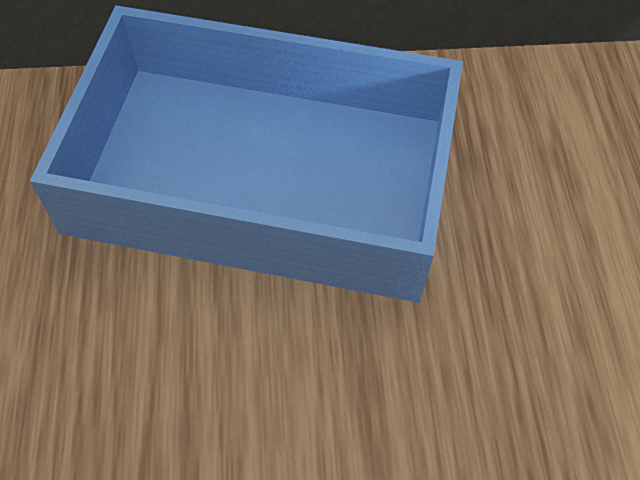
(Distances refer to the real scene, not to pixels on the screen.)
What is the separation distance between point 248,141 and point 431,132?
65 millimetres

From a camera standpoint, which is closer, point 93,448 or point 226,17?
point 93,448

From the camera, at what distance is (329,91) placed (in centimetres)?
27.2

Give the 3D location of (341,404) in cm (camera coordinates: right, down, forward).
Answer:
(0.6, 4.8, 22.3)

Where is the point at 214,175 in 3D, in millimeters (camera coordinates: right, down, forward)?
(-36, -22, 261)

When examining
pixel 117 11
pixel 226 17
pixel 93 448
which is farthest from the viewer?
pixel 226 17

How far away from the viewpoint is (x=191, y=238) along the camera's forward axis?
0.771 ft

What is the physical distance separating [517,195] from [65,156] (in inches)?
5.91

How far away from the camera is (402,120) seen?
27.4 cm

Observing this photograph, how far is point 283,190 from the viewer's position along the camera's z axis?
0.258 m

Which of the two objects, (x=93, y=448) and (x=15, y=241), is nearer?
(x=93, y=448)

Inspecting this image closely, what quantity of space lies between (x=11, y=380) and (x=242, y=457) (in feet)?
0.241

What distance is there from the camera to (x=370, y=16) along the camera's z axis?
1.315 feet

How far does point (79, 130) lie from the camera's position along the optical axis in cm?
24.4

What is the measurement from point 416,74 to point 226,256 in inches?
3.48

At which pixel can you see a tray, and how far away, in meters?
(256,151), 0.266 meters

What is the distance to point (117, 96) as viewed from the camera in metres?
0.269

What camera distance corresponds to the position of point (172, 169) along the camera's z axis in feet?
0.859
